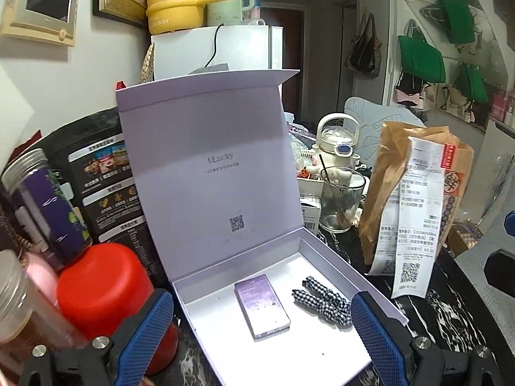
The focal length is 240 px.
> I'd like to know which is nearer the camera: the open lilac gift box located at [300, 376] or the red canister located at [103, 297].
the red canister
> What's the actual width across the small purple carton located at [263, 307]? No need to be exact. Say it as you would aloud.
fifty-three millimetres
